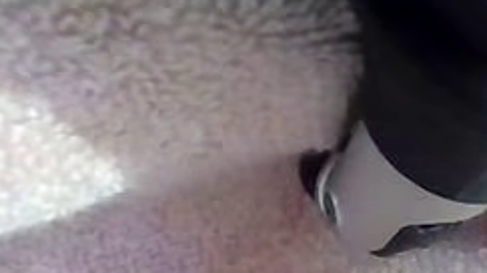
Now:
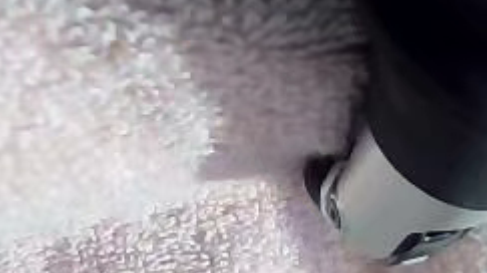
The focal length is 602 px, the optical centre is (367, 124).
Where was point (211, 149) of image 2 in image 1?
moved
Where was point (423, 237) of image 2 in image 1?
on the gripper
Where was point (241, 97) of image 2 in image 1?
moved
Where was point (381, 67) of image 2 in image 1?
on the gripper
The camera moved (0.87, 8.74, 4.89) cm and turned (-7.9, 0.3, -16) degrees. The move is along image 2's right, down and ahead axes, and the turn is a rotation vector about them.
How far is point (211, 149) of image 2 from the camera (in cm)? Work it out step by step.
Same point in image 1: it moved, so can't triangulate
Estimated depth ≈ 9.8 cm
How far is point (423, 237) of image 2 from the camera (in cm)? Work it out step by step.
Same point in image 1: it moves with the camera, so can't triangulate
Estimated depth ≈ 9.3 cm
